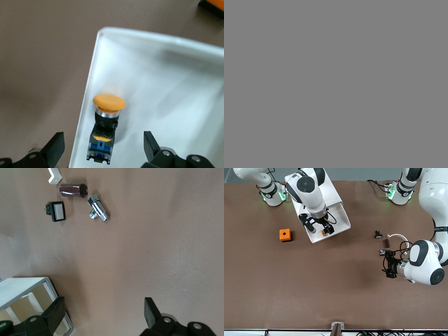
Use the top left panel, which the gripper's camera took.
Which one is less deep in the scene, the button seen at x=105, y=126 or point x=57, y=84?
button seen at x=105, y=126

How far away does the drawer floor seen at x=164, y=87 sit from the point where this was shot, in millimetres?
182

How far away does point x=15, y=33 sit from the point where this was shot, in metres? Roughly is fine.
0.38

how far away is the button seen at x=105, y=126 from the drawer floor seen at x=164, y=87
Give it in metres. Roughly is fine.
0.09

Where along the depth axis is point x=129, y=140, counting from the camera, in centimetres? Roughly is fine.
20

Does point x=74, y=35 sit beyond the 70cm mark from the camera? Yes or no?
No

